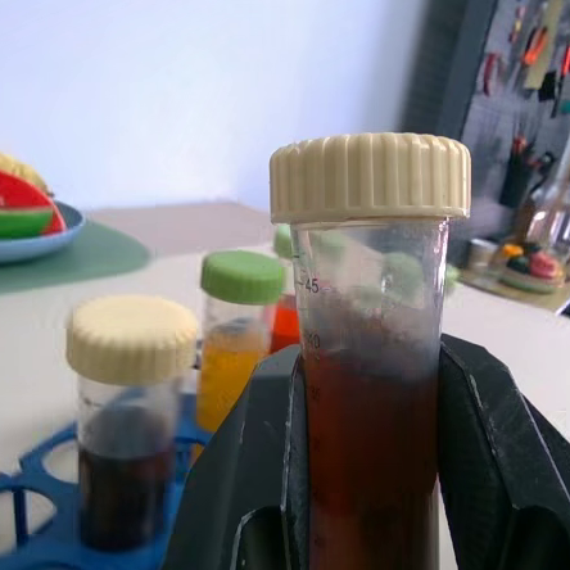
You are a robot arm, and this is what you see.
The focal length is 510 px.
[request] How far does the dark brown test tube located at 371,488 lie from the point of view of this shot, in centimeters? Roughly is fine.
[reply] Approx. 8 cm.
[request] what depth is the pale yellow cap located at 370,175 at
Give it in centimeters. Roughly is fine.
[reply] Approx. 7 cm.
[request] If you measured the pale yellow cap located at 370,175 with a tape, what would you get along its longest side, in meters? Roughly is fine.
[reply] Approx. 0.03 m.
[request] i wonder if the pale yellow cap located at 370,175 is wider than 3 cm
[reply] No.
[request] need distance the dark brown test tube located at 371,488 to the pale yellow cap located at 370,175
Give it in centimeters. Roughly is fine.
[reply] Approx. 5 cm.
